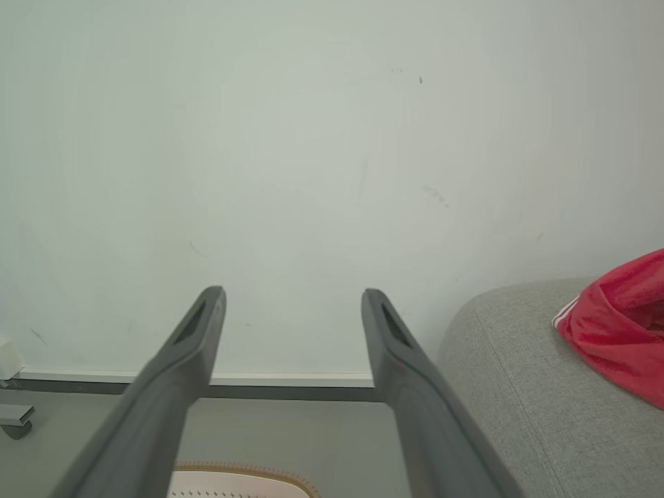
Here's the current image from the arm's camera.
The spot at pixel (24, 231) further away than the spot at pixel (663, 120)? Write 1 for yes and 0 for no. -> 1
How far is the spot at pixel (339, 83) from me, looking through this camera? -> 518 mm
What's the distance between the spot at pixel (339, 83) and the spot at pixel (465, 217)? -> 282 mm
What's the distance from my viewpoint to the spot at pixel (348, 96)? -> 523 mm
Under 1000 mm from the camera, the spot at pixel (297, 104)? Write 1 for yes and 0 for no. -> 1
